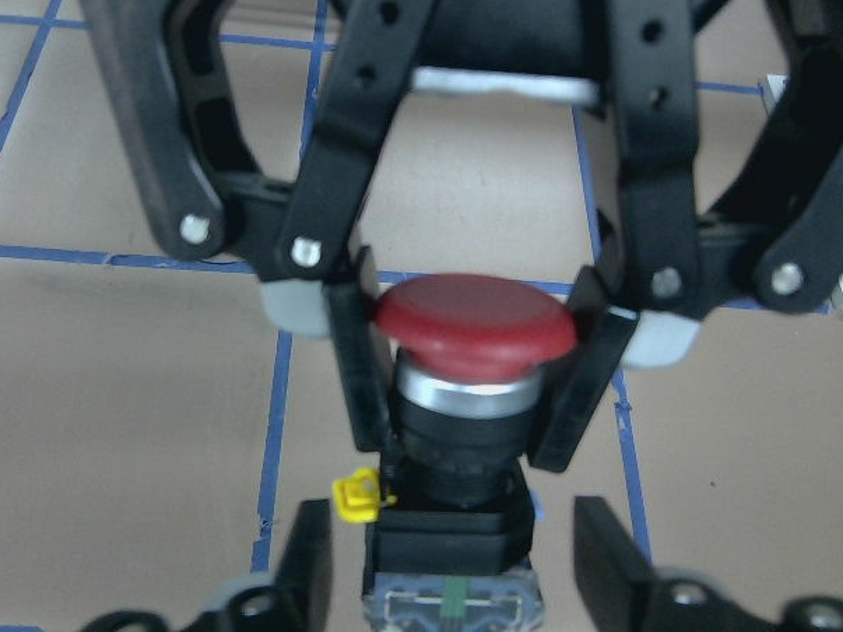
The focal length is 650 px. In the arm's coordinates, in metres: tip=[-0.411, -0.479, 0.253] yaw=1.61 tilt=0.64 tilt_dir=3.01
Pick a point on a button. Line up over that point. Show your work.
Button: pixel (473, 329)
Where the gripper would land: (449, 531)
Error right in the image ≈ -0.006 m (measured in the arm's xy plane; from this camera angle, the point appears right of the landing spot)
Error up in the image ≈ 0.022 m
Image right, in the arm's axes = (cos(yaw), sin(yaw)) = (cos(1.61), sin(1.61)) = (-0.039, 0.999)
Image up, in the arm's axes = (-sin(yaw), cos(yaw)) = (-0.999, -0.039)
Move = error right × image right + error up × image up = -0.006 × (-0.039, 0.999) + 0.022 × (-0.999, -0.039) = (-0.022, -0.007) m
Goal = tip + move = (-0.411, -0.479) + (-0.022, -0.007) = (-0.433, -0.486) m
Distance to move = √((-0.022)² + (-0.007)²) = 0.023 m
Lined up before moving (within 0.02 m)? 0.023 ≥ 0.02, so no
